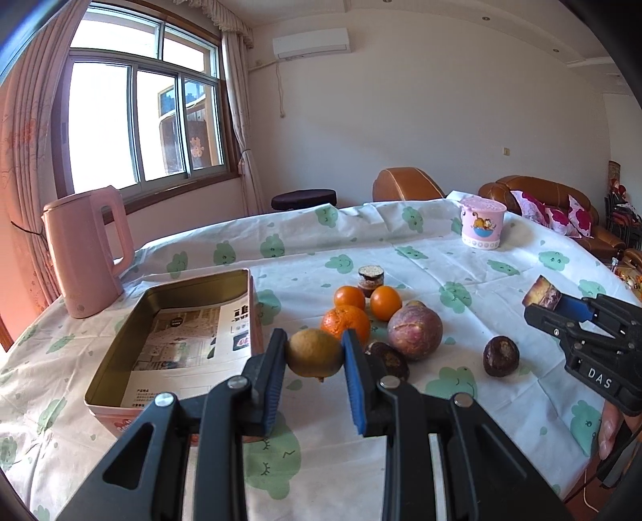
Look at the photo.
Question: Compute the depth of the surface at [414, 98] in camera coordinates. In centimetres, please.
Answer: 186.4 cm, roughly.

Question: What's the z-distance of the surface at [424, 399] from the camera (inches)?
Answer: I'd estimate 2.8 in.

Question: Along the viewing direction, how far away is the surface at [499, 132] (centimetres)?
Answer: The camera is 177.8 cm from the surface at [499, 132].

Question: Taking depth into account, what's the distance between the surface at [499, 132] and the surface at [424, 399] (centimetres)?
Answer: Best guess: 309.2 cm.

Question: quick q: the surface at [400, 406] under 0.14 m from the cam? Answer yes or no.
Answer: yes

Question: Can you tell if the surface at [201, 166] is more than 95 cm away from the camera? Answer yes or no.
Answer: yes

